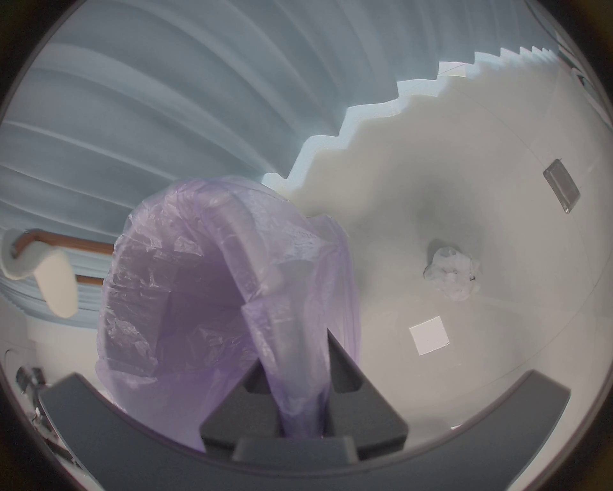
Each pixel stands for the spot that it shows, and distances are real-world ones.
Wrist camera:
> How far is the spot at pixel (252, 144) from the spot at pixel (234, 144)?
It comes to 6.1 cm.
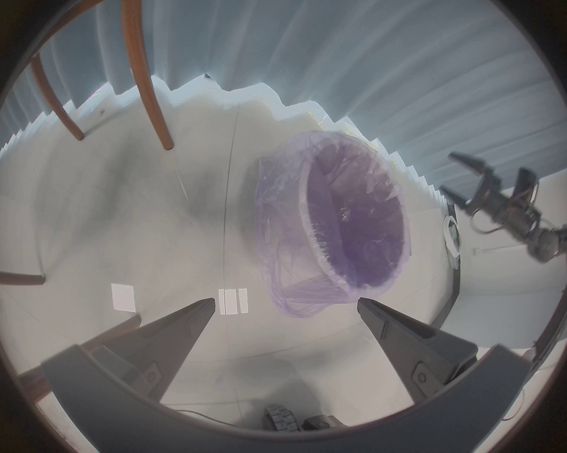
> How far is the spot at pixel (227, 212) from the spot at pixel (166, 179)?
It comes to 16.7 cm.
